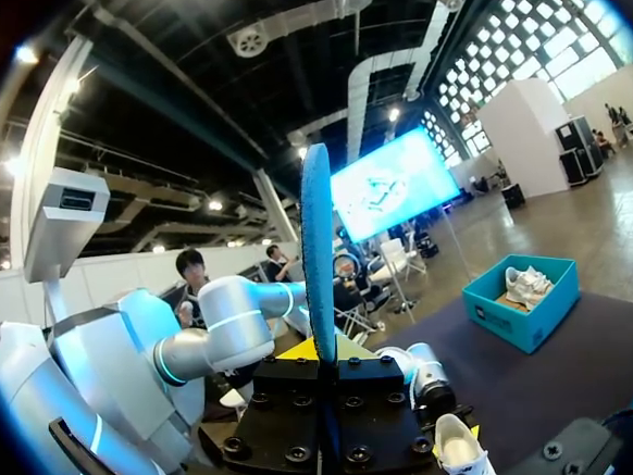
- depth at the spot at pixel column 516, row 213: 3.6m
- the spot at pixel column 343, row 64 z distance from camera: 4.1m
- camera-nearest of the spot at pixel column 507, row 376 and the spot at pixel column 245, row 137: the spot at pixel column 507, row 376
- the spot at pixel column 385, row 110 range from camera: 6.0m
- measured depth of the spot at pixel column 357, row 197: 1.9m
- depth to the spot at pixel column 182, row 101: 3.4m
